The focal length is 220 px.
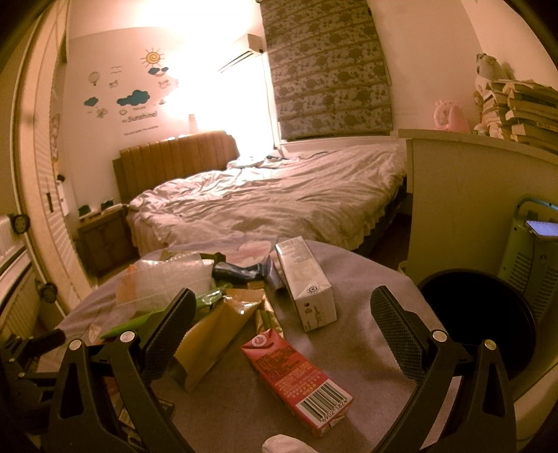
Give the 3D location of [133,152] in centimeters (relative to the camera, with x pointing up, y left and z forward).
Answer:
(83.9, 152.3, 174.3)

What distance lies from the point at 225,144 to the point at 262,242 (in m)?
2.53

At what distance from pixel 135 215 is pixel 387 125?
216.8 cm

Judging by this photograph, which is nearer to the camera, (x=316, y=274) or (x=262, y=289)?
(x=316, y=274)

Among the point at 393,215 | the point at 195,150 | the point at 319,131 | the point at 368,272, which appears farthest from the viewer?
the point at 195,150

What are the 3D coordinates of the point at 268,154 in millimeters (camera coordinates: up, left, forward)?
(904, 136, 2377)

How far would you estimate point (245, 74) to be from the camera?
2.10 meters

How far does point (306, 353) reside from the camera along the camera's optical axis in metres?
0.18

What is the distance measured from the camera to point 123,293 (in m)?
0.21

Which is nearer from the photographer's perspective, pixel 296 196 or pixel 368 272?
pixel 368 272

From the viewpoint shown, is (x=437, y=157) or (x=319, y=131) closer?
(x=437, y=157)

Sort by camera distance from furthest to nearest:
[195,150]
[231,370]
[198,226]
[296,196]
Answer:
[195,150] > [296,196] > [198,226] > [231,370]

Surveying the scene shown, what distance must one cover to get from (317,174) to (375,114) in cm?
75.1

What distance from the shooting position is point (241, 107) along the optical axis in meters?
2.39

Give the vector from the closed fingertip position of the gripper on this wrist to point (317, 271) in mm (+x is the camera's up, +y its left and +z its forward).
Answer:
(-3, -37, 90)

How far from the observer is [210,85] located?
7.470ft

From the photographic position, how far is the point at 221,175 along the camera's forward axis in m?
2.18

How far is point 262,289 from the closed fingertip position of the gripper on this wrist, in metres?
0.14

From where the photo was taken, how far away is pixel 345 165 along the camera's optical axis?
53.81 inches

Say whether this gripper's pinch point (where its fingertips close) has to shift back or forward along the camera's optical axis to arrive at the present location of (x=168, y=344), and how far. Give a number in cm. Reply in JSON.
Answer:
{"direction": "back", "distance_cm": 5.6}

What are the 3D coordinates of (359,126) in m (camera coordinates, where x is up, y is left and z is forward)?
(0.905, -0.663, 1.582)

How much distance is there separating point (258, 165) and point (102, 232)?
175.4cm

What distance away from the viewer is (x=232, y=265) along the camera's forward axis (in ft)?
1.04

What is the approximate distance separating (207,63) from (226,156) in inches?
55.28

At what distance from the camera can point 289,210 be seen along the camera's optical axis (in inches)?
29.46

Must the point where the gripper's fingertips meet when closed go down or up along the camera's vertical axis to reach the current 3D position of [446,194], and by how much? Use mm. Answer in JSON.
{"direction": "up", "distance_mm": 140}

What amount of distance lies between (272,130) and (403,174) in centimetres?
158.1
